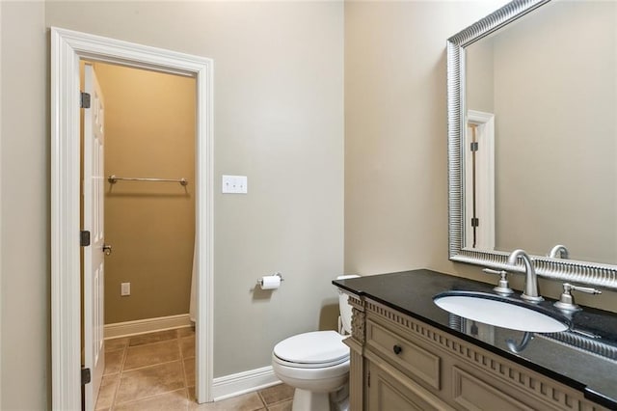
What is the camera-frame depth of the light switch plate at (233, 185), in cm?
182.1
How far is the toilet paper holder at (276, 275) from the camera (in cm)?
193.0
